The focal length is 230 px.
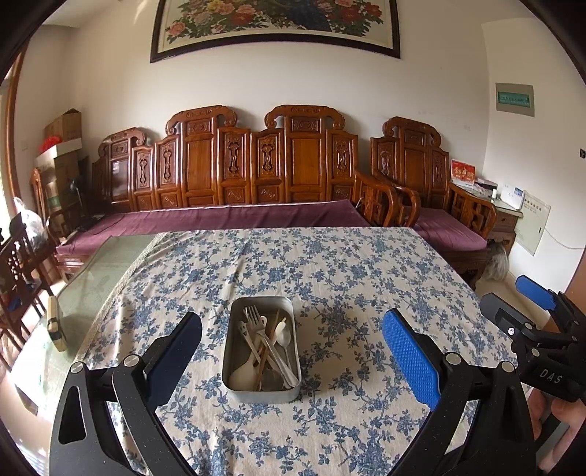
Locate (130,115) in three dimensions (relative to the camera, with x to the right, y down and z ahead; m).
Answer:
(-1.225, -1.009, 1.145)

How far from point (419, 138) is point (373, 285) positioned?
4.546 feet

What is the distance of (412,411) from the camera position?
26.5 centimetres

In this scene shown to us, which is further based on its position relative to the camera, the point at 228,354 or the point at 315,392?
the point at 228,354

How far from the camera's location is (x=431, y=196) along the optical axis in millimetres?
1441

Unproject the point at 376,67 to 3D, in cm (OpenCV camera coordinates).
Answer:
(58.7, -127.2, 111.5)

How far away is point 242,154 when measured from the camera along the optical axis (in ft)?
4.354

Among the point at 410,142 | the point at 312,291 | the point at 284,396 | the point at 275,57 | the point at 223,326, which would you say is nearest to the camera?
the point at 284,396

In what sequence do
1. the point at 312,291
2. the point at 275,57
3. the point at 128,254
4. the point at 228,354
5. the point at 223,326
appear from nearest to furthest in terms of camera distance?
the point at 228,354 < the point at 223,326 < the point at 312,291 < the point at 128,254 < the point at 275,57

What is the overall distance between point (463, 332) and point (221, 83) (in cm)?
174.4

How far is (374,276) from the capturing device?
59.6 centimetres

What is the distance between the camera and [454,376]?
0.182ft

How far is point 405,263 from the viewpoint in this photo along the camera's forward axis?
64.8 cm

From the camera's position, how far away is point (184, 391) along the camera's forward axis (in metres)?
0.300

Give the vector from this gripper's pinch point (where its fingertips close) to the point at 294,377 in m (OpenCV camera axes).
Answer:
(0.003, 0.174, 0.195)

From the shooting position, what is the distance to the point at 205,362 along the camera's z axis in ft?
1.182

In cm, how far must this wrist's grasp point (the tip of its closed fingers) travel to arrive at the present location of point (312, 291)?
42.3

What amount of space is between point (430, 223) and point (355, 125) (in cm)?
81.6

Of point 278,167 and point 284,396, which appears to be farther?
point 278,167

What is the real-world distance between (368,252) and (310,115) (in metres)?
1.036

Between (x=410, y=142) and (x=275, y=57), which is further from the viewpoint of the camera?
(x=410, y=142)

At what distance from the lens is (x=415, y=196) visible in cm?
91.5

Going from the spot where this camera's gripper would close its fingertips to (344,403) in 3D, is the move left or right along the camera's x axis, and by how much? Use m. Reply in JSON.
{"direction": "right", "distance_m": 0.086}

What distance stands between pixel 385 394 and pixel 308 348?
6.81 inches

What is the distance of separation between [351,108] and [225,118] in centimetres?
84.5

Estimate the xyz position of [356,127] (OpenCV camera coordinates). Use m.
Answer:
(0.433, -0.829, 1.332)

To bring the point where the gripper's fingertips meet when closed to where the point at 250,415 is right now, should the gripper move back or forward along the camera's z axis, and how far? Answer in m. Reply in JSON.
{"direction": "forward", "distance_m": 0.148}
